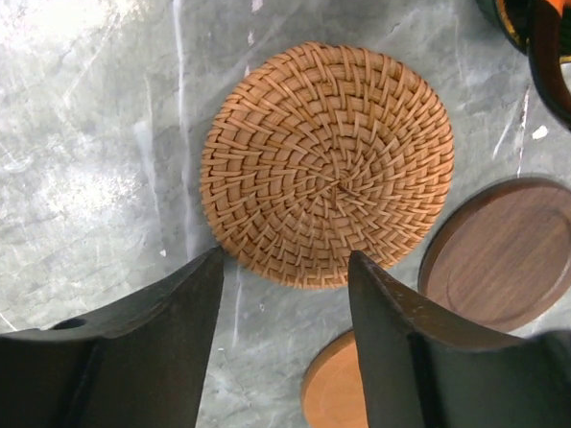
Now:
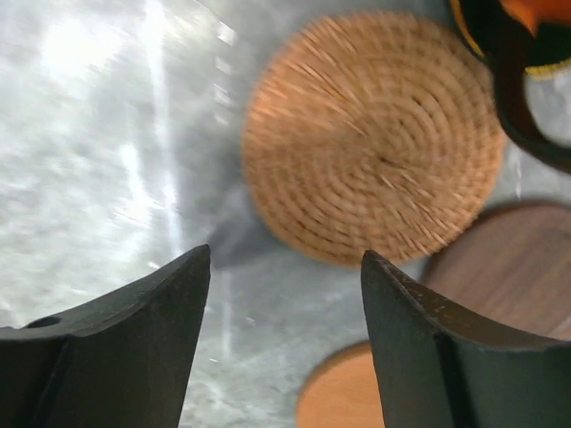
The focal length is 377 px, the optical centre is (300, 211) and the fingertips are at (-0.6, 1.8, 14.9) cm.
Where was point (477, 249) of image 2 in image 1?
[478, 227]
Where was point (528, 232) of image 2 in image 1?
[523, 211]
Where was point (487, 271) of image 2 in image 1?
[485, 248]
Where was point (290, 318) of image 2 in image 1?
[301, 302]
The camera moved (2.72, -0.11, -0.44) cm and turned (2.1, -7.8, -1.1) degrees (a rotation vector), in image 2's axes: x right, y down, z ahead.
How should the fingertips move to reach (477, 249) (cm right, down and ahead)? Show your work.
In image 1: (478, 227)
Lens distortion: small
Corrected for the turn = (478, 227) rotated by (-2.1, 7.8, 1.1) degrees = (546, 247)
Parallax in x = 546 - 477 = 69 px
Pixels from centre = 546 - 300 = 246 px
Depth = (focal length * move right - pixels from centre * move ahead) / parallax = (377 * 2.72 - 246 * (-0.44)) / 69 = (1025.44 - (-108.24)) / 69 = 1133.68 / 69 = 16.4 cm
Right of the camera = (x - centre x) * depth / focal length = (477 - 300) * 16.4 / 377 = 7.7 cm
Down from the camera = (y - centre y) * depth / focal length = (249 - 211) * 16.4 / 377 = 1.7 cm
Offset = (right, down, depth) - fingertips = (7.7, 1.7, 16.4) - (-0.6, 1.8, 14.9) = (8.3, -0.1, 1.5) cm
Between the fingers? no
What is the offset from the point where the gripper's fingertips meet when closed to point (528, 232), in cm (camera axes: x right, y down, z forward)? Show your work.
In image 1: (523, 211)
Lens distortion: small
Corrected for the turn = (523, 211) rotated by (-2.1, 7.8, 1.1) degrees = (599, 231)
Parallax in x = 599 - 528 = 71 px
Pixels from centre = 599 - 300 = 299 px
Depth = (focal length * move right - pixels from centre * move ahead) / parallax = (377 * 2.72 - 299 * (-0.44)) / 71 = (1025.44 - (-131.56)) / 71 = 1157 / 71 = 16.3 cm
Right of the camera = (x - centre x) * depth / focal length = (528 - 300) * 16.3 / 377 = 9.9 cm
Down from the camera = (y - centre y) * depth / focal length = (232 - 211) * 16.3 / 377 = 0.9 cm
Offset = (right, down, depth) - fingertips = (9.9, 0.9, 16.3) - (-0.6, 1.8, 14.9) = (10.5, -0.9, 1.4) cm
Between the fingers? no
